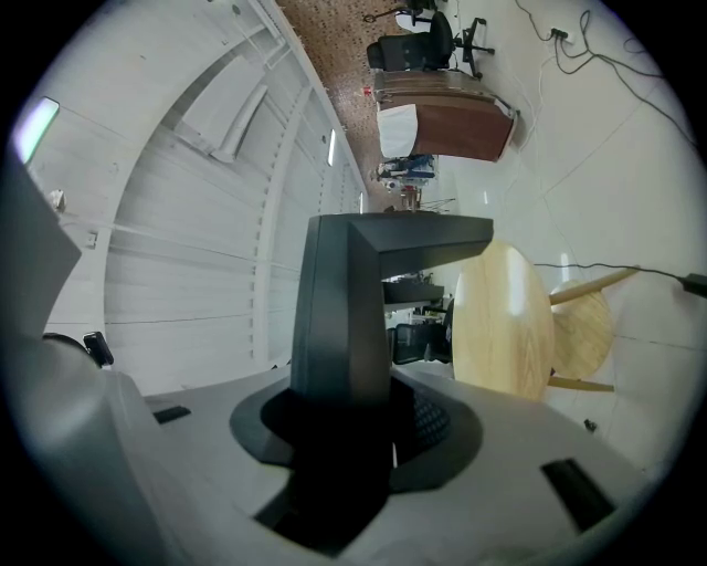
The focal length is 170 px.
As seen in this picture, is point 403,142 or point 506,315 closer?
point 506,315

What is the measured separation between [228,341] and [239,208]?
5.145 ft

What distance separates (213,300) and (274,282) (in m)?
0.993

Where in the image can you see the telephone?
(354, 311)

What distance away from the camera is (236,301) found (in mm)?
1714

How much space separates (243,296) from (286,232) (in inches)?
50.21

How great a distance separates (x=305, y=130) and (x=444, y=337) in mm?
4289

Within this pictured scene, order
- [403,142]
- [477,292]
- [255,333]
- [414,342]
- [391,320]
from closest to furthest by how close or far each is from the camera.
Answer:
[477,292], [403,142], [414,342], [255,333], [391,320]

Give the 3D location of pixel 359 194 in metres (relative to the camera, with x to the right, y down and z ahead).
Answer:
(0.103, -2.886, 5.219)

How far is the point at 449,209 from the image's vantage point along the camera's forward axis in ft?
8.298

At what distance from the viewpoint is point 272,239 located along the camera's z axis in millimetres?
2043

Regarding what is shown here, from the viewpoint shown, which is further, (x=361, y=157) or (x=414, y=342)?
(x=361, y=157)

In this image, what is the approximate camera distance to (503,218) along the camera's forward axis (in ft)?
3.591

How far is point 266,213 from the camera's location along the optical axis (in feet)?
6.642

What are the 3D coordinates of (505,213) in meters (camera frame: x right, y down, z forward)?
(1.239, -0.548, 1.050)

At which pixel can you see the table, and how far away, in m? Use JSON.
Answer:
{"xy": [504, 322], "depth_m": 0.309}

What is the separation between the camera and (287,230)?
2591 millimetres

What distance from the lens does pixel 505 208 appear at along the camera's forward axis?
1.041 meters

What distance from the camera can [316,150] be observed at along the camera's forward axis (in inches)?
124.87
